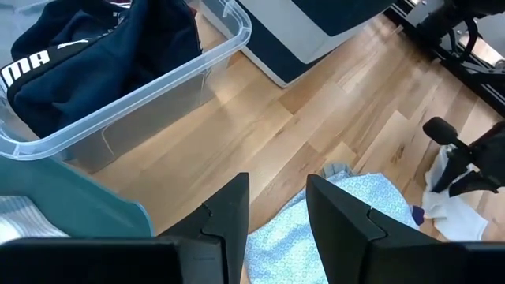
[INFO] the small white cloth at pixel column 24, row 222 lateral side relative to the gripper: left
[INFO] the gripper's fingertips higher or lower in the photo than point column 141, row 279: higher
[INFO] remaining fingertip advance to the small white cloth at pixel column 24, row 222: 13.4 centimeters
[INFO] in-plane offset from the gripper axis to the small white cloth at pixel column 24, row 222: left by 26.4 centimeters / down by 12.0 centimeters
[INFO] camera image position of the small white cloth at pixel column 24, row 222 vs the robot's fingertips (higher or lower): lower
